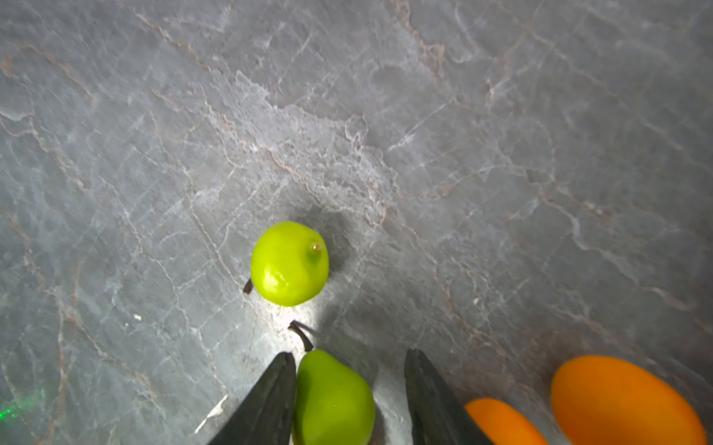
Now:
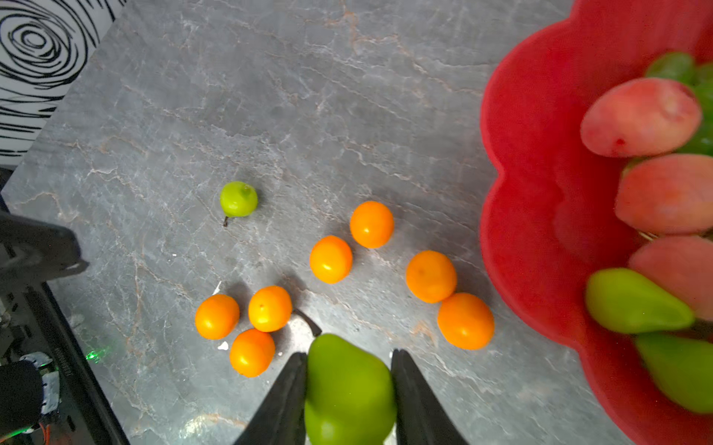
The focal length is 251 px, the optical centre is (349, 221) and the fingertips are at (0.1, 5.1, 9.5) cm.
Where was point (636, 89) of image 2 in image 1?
out of view
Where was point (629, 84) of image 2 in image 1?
out of view
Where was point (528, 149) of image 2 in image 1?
out of view
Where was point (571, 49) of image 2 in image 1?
out of view
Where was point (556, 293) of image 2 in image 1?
out of view
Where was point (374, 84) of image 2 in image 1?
[641, 68]
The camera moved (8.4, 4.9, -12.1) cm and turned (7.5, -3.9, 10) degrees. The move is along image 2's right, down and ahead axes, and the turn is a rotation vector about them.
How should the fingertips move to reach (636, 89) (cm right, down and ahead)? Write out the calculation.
In image 1: out of view, so can't triangulate
Depth by eye ~ 13.5 cm
Right of the camera ~ 15.5 cm
Down from the camera ~ -6.6 cm
From the fingertips = (right, down, depth) - fingertips = (15.5, -6.6, 13.5) - (0.1, 5.1, 9.5) = (15.4, -11.7, 4.0) cm
Would the fingertips close on that exact spot? no
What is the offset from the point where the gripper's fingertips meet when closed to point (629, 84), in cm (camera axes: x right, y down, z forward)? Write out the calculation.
In image 1: out of view, so can't triangulate
Depth by eye ~ 13.9 cm
Right of the camera ~ 15.6 cm
Down from the camera ~ -7.1 cm
From the fingertips = (right, down, depth) - fingertips = (15.6, -7.1, 13.9) - (0.1, 5.1, 9.5) = (15.5, -12.2, 4.4) cm
Would the fingertips close on that exact spot? no
